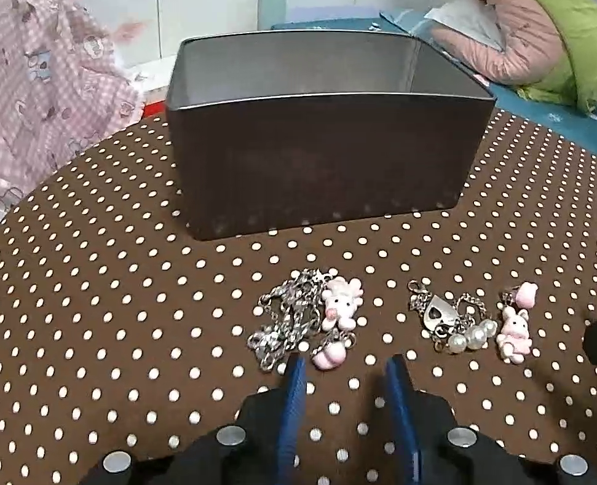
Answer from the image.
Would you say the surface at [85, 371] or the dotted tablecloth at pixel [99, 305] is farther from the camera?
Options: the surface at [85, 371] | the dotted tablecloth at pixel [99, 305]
the dotted tablecloth at pixel [99, 305]
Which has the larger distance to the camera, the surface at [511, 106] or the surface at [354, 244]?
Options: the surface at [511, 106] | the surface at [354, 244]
the surface at [511, 106]
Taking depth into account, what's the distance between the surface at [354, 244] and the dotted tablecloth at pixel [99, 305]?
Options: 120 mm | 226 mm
120 mm
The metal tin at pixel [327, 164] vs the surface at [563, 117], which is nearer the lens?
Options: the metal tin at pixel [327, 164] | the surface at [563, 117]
the metal tin at pixel [327, 164]
